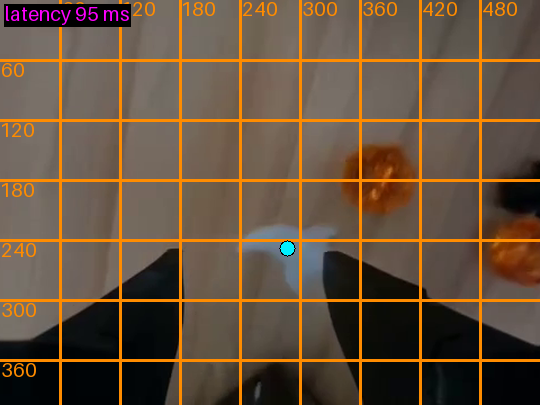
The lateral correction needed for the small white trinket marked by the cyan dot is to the right.
